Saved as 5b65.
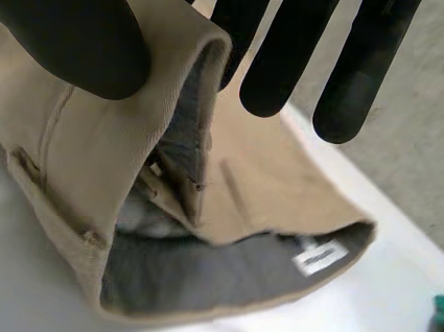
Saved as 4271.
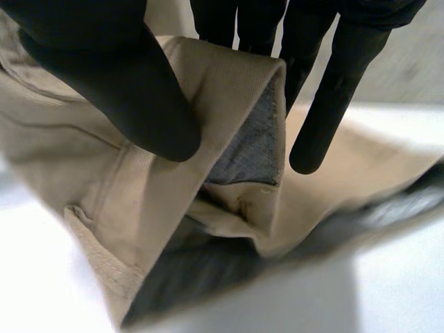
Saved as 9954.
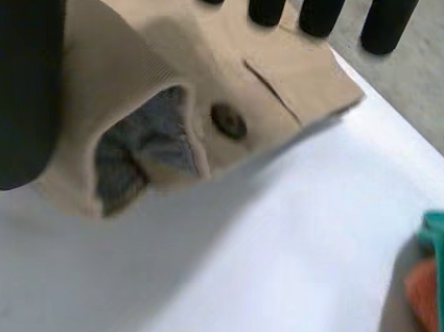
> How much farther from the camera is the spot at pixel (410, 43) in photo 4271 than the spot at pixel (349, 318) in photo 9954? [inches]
13.2
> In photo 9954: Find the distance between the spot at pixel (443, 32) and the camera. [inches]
19.2
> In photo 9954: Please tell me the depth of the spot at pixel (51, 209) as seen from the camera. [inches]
5.8
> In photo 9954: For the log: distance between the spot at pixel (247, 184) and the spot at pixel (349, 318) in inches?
3.2
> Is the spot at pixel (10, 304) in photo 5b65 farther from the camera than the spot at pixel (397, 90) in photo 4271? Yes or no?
no
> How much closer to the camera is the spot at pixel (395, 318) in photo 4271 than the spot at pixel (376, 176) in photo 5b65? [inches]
18.1
